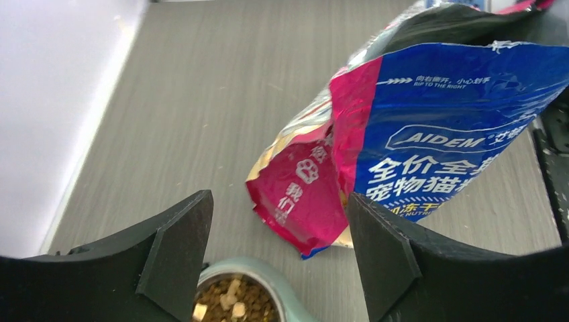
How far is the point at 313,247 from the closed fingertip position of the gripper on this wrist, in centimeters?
23.8

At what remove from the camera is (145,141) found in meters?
0.50

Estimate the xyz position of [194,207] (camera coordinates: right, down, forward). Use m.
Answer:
(-0.038, 0.019, 0.121)

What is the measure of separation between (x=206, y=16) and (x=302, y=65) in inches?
10.07

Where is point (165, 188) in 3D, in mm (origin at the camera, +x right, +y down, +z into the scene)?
(-187, 42, 455)

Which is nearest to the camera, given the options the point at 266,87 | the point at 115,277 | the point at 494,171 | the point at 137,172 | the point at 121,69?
the point at 115,277

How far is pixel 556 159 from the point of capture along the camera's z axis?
0.40 m

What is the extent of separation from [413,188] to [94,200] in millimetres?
475

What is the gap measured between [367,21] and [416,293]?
580 mm

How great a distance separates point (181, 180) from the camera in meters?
0.46

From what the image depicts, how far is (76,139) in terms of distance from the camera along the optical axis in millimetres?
501

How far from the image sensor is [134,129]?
510 mm

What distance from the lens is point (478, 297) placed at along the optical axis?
0.06m

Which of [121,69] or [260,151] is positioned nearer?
[260,151]

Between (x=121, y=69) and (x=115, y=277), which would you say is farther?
(x=121, y=69)

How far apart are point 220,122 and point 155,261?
42.8 centimetres

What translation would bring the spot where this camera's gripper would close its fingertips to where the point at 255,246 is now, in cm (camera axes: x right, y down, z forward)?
(-3.6, 9.9, 25.2)

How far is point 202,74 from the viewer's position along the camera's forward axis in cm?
54.5

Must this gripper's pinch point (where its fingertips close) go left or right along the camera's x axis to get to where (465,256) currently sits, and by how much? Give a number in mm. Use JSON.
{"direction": "right", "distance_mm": 44}

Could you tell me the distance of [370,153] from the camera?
0.546 feet

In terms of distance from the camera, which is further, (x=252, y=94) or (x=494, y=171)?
(x=252, y=94)

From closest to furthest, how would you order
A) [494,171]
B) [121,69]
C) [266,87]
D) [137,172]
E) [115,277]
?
[115,277]
[494,171]
[137,172]
[266,87]
[121,69]

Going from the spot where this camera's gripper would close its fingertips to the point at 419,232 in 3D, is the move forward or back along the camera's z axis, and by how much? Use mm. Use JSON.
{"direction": "back", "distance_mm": 58}

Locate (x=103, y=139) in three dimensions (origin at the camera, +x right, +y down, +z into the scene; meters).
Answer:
(-0.320, -0.038, 0.509)

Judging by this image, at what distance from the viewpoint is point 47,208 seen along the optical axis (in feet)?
1.49

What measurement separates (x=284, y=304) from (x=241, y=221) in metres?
0.14

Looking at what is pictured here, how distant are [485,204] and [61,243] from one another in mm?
617
